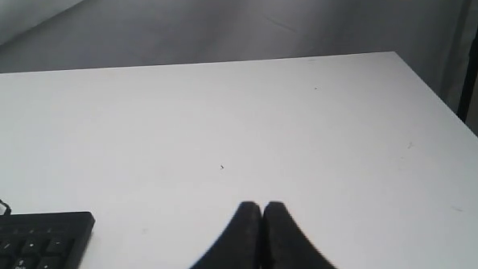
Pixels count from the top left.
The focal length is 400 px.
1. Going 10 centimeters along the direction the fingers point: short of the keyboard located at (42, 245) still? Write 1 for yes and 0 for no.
1
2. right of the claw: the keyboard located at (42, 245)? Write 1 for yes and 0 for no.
0
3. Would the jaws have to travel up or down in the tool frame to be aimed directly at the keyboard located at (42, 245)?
down
